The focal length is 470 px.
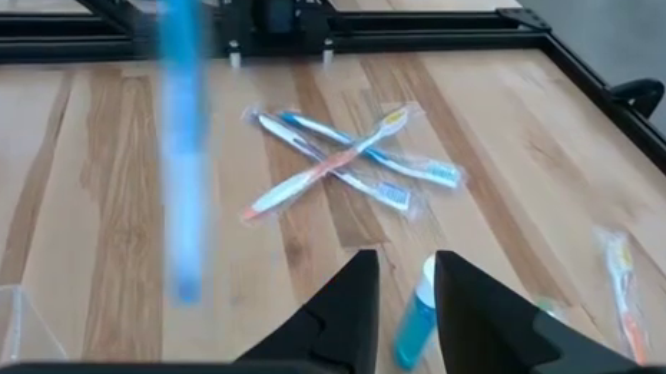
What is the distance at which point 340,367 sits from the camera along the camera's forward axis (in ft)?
0.187

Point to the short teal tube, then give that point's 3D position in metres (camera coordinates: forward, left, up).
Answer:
[413,324], at (0.272, -0.048, -0.081)

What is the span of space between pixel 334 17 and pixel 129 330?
424 mm

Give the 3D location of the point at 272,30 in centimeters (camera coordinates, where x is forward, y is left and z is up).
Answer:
(53.8, 6.8, 17.9)

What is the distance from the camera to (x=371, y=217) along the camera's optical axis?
0.389 metres

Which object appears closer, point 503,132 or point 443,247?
point 443,247

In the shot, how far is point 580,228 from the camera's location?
0.399 metres

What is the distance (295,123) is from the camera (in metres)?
0.464

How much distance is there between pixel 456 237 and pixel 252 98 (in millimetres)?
253

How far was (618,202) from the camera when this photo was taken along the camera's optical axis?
42.5 cm

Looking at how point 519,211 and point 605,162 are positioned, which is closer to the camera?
point 519,211

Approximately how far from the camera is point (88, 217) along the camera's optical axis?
14.36 inches

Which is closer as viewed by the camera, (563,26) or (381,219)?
(381,219)

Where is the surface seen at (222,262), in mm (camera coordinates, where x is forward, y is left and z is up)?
(346, 80, -56)

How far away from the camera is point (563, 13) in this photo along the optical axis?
2.885 meters

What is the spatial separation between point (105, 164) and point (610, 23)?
3.298 metres

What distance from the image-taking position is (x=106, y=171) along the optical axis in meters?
0.400

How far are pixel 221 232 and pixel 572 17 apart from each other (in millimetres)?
3174
